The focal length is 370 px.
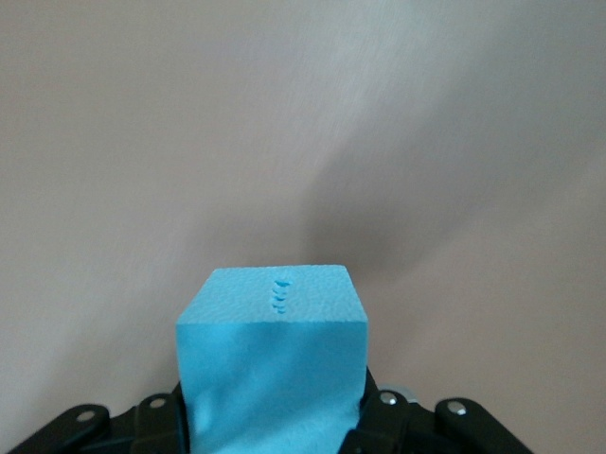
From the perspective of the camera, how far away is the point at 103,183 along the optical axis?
23.9 centimetres

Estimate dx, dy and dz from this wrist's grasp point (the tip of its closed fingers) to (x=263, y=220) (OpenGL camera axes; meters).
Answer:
(-0.016, 0.065, -0.077)

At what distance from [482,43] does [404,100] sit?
5.6 cm

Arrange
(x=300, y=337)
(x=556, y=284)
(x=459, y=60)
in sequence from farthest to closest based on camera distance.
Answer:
(x=556, y=284) > (x=459, y=60) > (x=300, y=337)

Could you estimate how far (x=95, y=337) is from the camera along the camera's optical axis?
259 mm

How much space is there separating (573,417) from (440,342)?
11.3 centimetres

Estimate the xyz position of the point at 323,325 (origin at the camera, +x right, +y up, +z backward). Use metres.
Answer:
(0.006, -0.030, -0.113)

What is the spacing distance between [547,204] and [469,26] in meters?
0.122

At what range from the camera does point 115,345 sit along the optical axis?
0.851 ft

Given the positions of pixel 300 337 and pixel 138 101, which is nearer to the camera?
pixel 300 337

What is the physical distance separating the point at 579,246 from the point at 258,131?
222mm

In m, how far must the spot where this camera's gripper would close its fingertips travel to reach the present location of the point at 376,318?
0.105

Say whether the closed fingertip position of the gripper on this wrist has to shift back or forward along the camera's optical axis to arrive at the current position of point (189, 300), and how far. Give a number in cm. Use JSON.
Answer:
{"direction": "forward", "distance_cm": 8.8}

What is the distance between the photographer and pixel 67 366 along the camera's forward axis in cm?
26.3

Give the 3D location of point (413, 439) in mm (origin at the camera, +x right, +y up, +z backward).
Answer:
(31, -60, -103)

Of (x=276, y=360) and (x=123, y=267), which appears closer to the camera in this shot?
(x=276, y=360)

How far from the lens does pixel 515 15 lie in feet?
0.708

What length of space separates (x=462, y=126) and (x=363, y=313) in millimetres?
162

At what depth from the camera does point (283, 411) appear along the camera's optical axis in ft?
0.383

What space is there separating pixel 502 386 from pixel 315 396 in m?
0.204

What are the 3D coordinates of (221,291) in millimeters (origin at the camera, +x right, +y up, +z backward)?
(-32, -24, -138)

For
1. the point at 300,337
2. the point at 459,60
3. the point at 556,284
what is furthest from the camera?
the point at 556,284

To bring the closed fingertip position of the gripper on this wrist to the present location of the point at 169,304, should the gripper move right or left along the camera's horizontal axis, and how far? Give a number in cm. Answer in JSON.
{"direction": "left", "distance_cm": 8.3}

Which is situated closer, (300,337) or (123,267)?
(300,337)

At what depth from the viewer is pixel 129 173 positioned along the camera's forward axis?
0.238 metres

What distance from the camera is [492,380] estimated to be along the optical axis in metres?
0.256

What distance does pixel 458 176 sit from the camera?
0.233m
